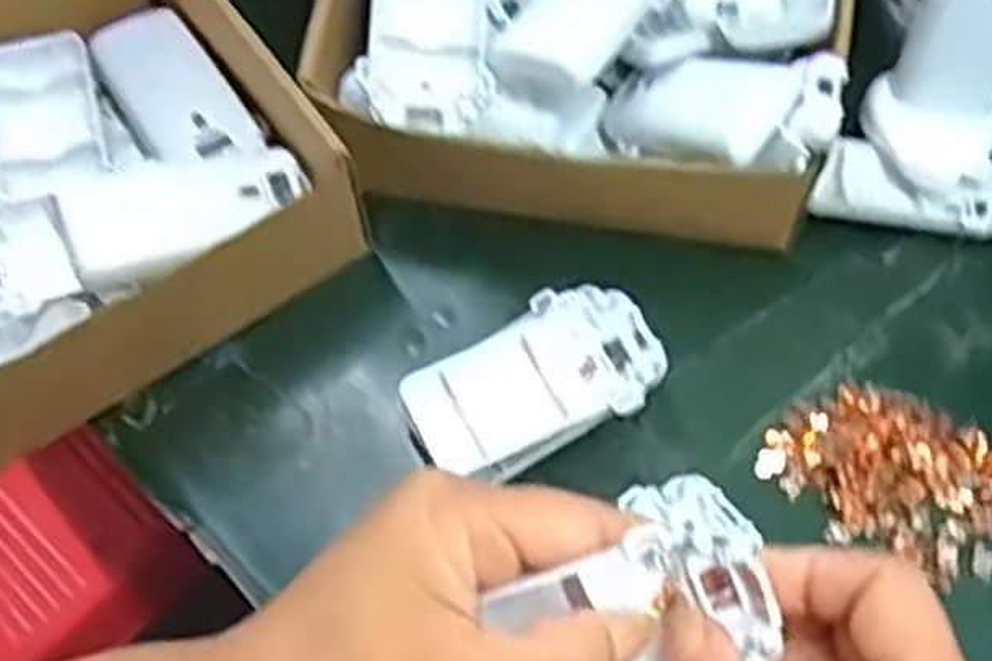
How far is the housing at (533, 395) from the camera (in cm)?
44.1
